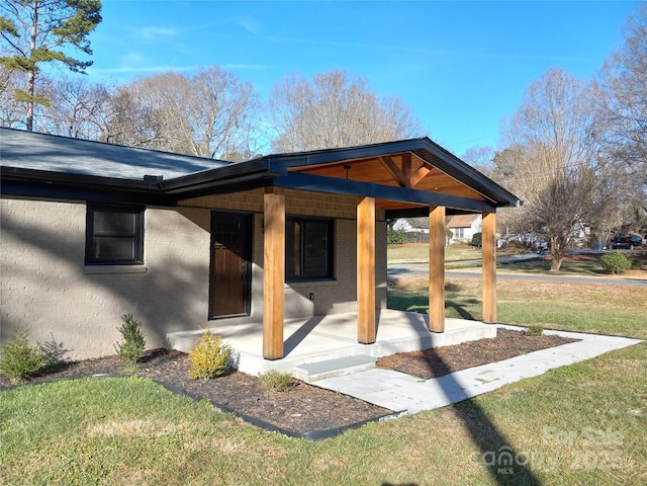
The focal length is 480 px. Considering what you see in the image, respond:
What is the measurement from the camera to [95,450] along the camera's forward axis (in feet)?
12.4

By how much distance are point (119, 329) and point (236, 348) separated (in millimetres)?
1897

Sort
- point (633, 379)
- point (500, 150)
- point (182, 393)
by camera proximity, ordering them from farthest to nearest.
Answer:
point (500, 150) > point (633, 379) > point (182, 393)

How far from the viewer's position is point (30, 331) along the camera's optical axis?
21.7ft

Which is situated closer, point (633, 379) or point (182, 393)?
point (182, 393)

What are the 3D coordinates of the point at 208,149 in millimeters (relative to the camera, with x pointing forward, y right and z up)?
(31953, -7568, 6168)

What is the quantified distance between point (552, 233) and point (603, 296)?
9.45 meters

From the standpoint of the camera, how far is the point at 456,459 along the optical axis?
393cm

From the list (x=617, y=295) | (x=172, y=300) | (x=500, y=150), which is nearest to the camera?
(x=172, y=300)

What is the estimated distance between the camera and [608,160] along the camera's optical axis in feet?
86.9

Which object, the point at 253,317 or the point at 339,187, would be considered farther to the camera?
the point at 253,317

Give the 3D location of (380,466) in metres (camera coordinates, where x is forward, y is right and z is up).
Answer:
(3.74, 0.44, -1.72)

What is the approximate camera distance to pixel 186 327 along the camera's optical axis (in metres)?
8.23

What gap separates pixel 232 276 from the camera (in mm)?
9055

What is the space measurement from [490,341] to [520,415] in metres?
4.40

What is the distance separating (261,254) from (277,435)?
17.7 feet

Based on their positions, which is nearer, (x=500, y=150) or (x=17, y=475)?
(x=17, y=475)

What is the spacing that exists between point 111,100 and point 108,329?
24713mm

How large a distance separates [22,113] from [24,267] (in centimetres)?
2175

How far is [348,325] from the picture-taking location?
9.30 meters

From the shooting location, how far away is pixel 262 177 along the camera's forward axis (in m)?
6.09

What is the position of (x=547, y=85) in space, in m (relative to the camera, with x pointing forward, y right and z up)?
(27.39, 12.66, 8.89)

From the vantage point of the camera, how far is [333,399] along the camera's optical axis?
17.7ft
